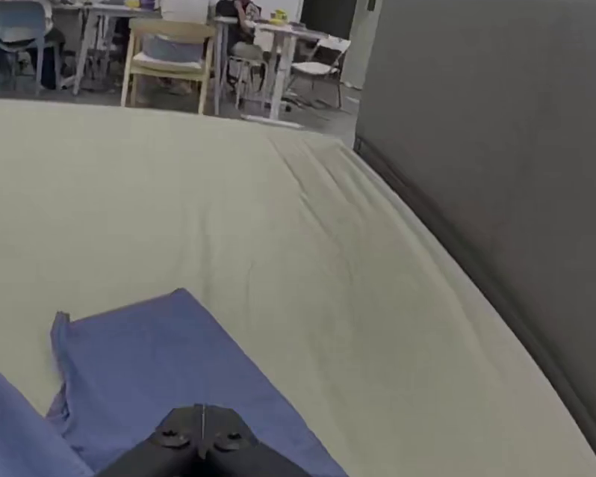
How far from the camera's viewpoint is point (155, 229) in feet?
1.924

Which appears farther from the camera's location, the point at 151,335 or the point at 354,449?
the point at 151,335

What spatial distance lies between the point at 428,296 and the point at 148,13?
2.908m

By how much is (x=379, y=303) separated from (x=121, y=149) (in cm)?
61.2

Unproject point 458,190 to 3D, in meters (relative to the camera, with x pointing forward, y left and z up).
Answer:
(0.756, -0.299, 0.086)

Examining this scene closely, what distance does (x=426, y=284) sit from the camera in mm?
637

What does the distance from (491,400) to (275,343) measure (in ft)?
0.864

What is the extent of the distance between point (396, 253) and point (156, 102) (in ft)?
9.954

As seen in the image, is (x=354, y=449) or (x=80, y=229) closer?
(x=354, y=449)

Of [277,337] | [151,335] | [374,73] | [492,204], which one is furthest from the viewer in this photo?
[374,73]

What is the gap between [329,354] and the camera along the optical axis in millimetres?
458

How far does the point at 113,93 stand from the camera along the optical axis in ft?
10.735

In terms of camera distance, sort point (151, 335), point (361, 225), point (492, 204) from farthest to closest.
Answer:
point (361, 225)
point (492, 204)
point (151, 335)

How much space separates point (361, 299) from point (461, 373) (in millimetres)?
164

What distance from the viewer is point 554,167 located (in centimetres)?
53.2

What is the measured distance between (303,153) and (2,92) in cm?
314.8

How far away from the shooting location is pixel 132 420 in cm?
31.6

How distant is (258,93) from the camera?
400.2 centimetres

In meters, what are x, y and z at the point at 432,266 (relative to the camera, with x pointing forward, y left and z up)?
(0.692, -0.224, -0.046)

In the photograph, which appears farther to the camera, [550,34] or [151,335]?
[550,34]

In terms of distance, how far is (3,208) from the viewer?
530 millimetres

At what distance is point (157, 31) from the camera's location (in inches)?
90.28

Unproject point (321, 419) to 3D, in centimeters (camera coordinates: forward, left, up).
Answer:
(37.7, -2.7, -16.7)
